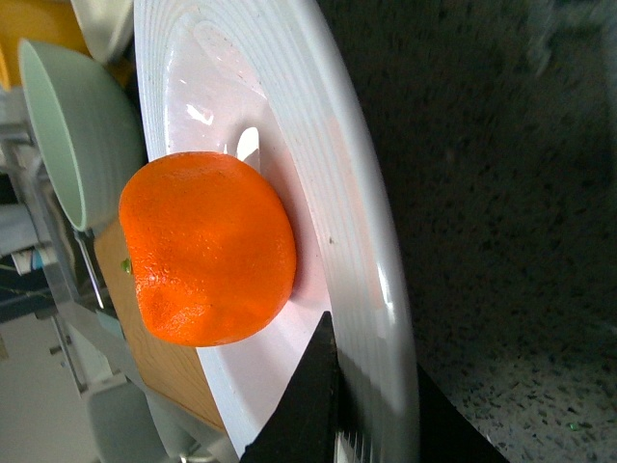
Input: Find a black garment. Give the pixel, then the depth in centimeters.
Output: I'd need a view that shows the black garment, and this one doesn't.
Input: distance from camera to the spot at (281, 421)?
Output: I'd say 6.4 cm.
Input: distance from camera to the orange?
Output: 12.5 cm or so.
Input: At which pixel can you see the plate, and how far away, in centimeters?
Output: (318, 174), 6.9 cm
